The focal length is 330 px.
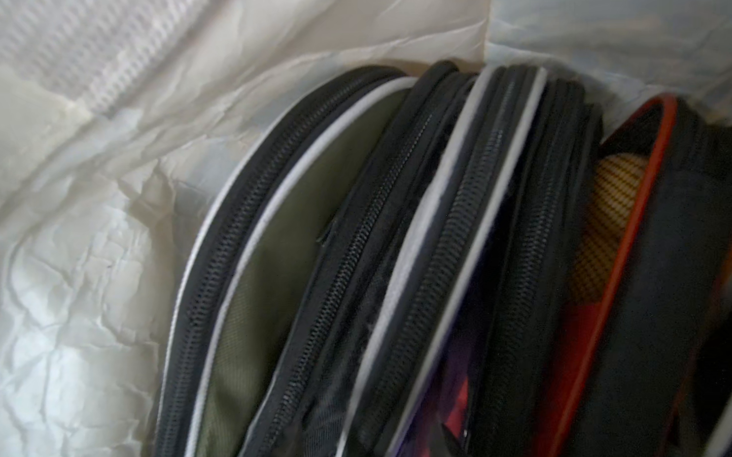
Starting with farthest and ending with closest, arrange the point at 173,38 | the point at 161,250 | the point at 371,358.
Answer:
the point at 161,250
the point at 371,358
the point at 173,38

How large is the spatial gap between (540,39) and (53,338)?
188 millimetres

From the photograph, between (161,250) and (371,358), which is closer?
(371,358)

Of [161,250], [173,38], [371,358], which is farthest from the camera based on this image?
[161,250]

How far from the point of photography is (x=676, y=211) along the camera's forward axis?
0.101 m

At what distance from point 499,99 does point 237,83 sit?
0.081 metres

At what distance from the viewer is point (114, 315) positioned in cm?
11.0

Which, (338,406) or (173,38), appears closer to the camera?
(173,38)

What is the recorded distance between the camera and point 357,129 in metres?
0.110

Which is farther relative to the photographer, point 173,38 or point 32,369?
point 32,369

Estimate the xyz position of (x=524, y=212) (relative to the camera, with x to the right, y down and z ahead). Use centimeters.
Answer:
(4.9, -0.4, 10.3)

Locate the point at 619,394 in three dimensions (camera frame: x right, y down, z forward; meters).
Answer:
(0.076, 0.046, 0.097)

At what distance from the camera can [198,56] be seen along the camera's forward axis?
0.083 meters

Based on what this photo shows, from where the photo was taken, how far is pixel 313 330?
0.104m

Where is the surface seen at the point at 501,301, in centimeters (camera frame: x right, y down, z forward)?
(4.1, 2.1, 10.1)

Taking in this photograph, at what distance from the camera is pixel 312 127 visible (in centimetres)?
10.3

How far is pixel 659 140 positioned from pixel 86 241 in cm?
18.4

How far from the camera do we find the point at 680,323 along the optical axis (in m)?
0.098

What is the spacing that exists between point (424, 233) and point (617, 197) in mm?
67

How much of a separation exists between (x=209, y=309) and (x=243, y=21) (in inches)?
2.95

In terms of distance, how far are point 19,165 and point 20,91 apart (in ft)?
0.073

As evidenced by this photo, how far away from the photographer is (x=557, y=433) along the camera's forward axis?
0.323 ft

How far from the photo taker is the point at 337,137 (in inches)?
4.15
